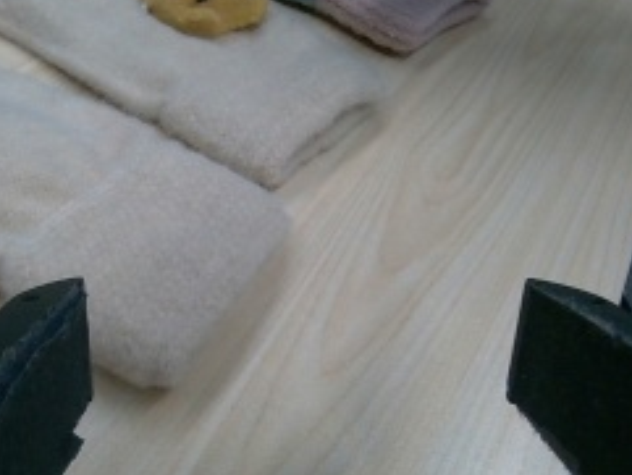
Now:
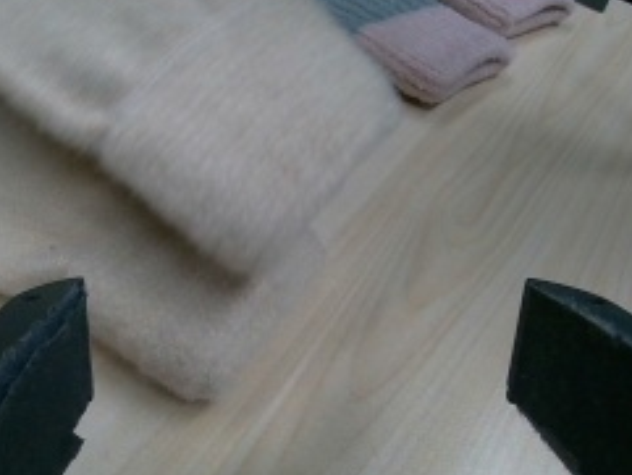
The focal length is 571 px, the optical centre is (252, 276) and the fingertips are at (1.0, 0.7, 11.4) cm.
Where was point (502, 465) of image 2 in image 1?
[485, 434]
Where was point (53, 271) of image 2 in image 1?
out of view
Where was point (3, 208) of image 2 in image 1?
out of view
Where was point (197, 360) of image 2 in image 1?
[145, 346]
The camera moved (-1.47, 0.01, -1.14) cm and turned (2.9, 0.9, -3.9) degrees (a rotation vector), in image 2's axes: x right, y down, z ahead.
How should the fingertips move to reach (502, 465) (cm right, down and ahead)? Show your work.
Match in image 1: (485, 434)
Lens distortion: small
Without the rotation = (485, 434) rotated by (-2.9, -0.9, 3.9) degrees = (466, 480)
Disparity in x = 466 - 502 = -36 px
Pixels from centre = 466 - 252 = 214 px
Depth = (focal length * move right - pixels from centre * move ahead) / disparity = (571 * (-1.47) - 214 * (-1.14)) / (-36) = (-839.37 - (-243.96)) / (-36) = -595.41 / (-36) = 16.5 cm
Right of the camera = (x - centre x) * depth / focal length = (502 - 252) * 16.5 / 571 = 7.2 cm
Down from the camera = (y - centre y) * depth / focal length = (465 - 276) * 16.5 / 571 = 5.5 cm
From the fingertips = (right, down, depth) - fingertips = (7.2, 5.5, 16.5) - (1.0, 0.7, 11.4) = (6.2, 4.8, 5.1) cm
Between the fingers? no
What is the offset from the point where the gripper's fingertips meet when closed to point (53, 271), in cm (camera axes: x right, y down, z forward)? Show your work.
Match in image 1: out of view, so can't triangulate
Estimated depth ~ 16.2 cm
Right of the camera = (x - centre x) * depth / focal length = (53 - 252) * 16.2 / 571 = -5.6 cm
Down from the camera = (y - centre y) * depth / focal length = (271 - 276) * 16.2 / 571 = -0.1 cm
From the fingertips = (right, down, depth) - fingertips = (-5.6, -0.1, 16.2) - (1.0, 0.7, 11.4) = (-6.6, -0.8, 4.8) cm
Between the fingers? no
